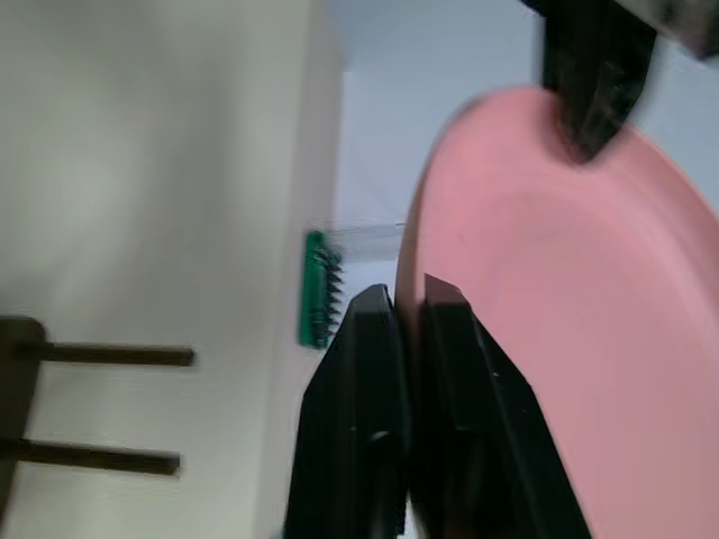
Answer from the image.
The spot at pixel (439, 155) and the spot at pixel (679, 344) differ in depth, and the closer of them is the spot at pixel (439, 155).
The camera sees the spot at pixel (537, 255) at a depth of 155 millimeters.
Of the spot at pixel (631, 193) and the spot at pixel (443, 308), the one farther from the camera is the spot at pixel (631, 193).
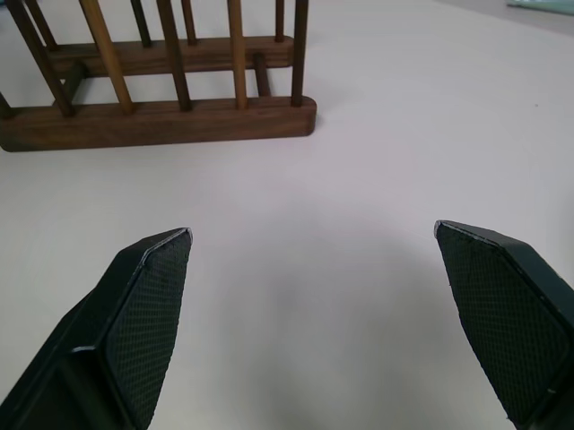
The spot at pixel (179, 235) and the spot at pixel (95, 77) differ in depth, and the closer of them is the spot at pixel (179, 235).
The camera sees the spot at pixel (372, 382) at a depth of 131 millimeters.
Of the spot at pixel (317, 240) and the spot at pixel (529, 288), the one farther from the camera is the spot at pixel (317, 240).
